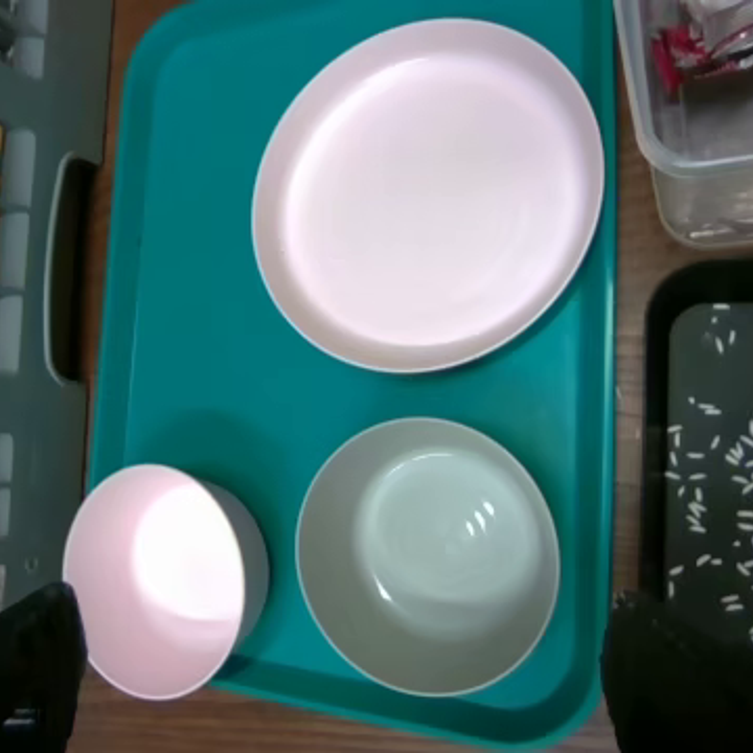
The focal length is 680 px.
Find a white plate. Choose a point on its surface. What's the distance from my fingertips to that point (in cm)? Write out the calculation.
Where the fingertips would meet: pixel (336, 622), depth ≈ 9.5 cm
White plate: pixel (431, 178), depth ≈ 36.3 cm
Ahead = object depth - fingertip depth = 36.3 - 9.5 = 26.8 cm
Right of the fingertips ≈ 5.0 cm
Down from the fingertips ≈ -13.9 cm
Total distance = √(ahead² + right² + down²) = √(26.8² + 5.0² + (-13.9)²) = 30.6 cm
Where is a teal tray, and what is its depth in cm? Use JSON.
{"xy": [226, 404], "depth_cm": 40.5}
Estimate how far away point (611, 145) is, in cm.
32.2
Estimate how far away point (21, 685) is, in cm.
7.8
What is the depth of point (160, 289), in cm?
43.7
